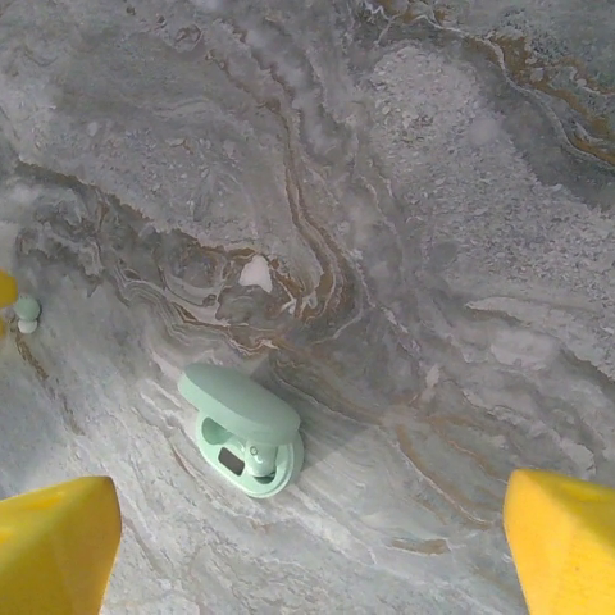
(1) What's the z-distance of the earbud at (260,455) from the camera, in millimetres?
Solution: About 225mm.
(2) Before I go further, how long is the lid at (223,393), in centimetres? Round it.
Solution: About 6cm, I think.
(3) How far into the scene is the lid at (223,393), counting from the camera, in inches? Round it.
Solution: About 8in from the camera.
